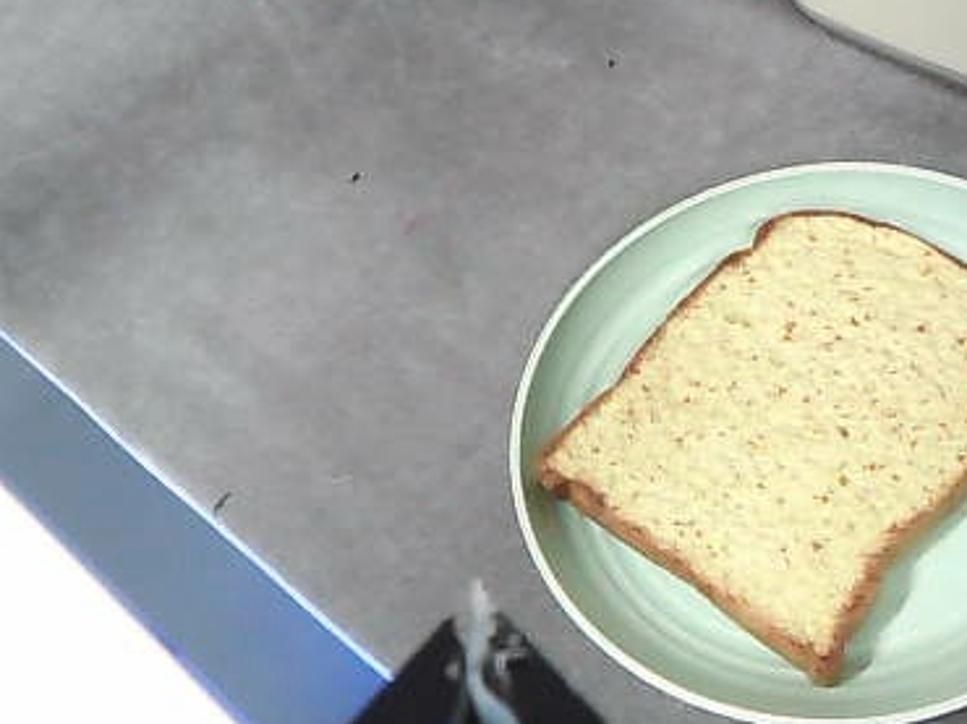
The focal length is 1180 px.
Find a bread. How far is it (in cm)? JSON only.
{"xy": [814, 403], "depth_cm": 38.0}
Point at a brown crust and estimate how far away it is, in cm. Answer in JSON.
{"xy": [819, 665], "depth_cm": 34.7}
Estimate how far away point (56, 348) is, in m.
0.53
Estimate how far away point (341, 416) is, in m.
0.46
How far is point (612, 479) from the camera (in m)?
0.39
